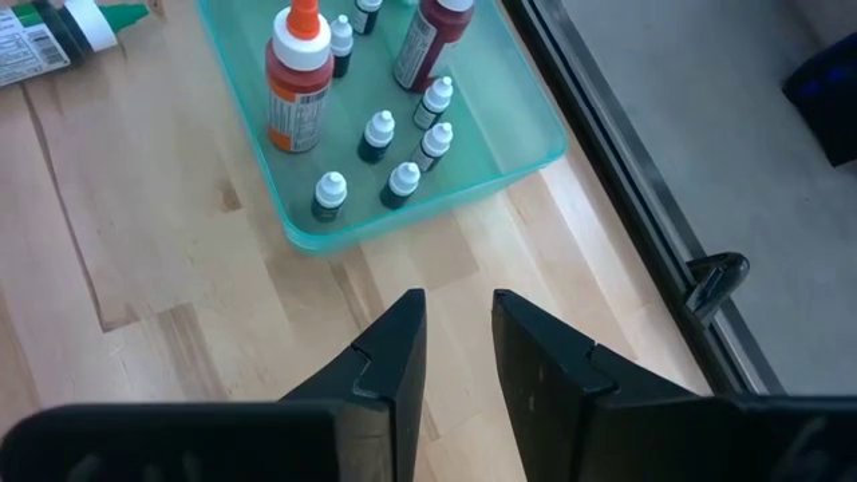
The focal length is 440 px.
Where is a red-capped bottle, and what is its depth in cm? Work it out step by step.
Pixel: (433, 22)
Edges: (408, 31), (450, 49)
Apparent span = √((450 − 408)² + (49 − 31)²) = 46 px
Actual span ≈ 3.0 cm
Depth = focal length × actual span / apparent span = 440 × 3.0 / 46 = 28.7 cm
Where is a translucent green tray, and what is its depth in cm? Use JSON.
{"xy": [510, 133], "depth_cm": 32.6}
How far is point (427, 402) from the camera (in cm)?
26.9
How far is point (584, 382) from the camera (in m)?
0.07
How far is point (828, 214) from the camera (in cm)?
189.0
